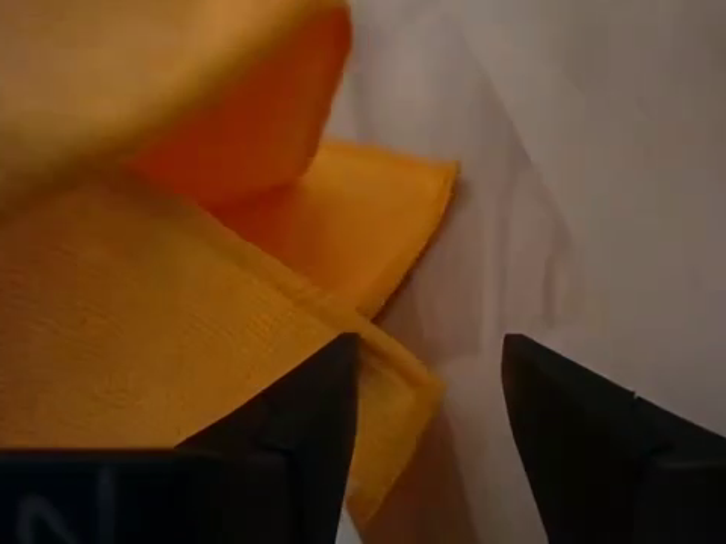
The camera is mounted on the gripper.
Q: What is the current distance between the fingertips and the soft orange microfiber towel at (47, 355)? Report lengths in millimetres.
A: roughly 89 millimetres
